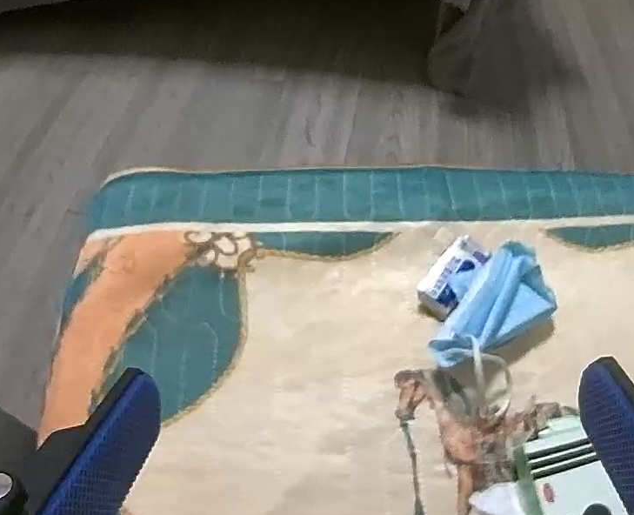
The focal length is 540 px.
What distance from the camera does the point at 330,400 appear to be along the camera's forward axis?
28.7 centimetres

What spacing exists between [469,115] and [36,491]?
0.760 metres

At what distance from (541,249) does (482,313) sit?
87 mm

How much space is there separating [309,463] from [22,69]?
0.892 m

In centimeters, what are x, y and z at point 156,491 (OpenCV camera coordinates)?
(-8.7, 12.3, 25.6)

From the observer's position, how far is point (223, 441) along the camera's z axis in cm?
27.3

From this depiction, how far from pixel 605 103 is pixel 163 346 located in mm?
793

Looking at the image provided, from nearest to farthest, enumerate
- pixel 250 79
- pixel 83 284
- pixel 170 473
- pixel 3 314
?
1. pixel 170 473
2. pixel 83 284
3. pixel 3 314
4. pixel 250 79

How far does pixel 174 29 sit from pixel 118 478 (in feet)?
3.026

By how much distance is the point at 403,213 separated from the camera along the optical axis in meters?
0.345

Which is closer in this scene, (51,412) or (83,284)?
(51,412)

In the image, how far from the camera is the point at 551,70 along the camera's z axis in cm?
81.1

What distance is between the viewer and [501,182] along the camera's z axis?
1.169ft

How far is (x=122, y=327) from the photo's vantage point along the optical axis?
30.7cm

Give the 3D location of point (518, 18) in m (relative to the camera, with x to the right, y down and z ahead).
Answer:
(0.383, -0.459, 0.906)

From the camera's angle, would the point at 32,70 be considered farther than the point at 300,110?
Yes

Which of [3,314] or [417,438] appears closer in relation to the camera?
[417,438]

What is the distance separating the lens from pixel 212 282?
0.324m

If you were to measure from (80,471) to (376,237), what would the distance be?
275 mm

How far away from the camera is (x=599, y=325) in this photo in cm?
30.3

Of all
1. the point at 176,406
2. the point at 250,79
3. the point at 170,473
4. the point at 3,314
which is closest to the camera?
the point at 170,473

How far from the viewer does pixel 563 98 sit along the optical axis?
77.0 centimetres

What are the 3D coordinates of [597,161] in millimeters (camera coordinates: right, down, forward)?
(405, -137, 693)
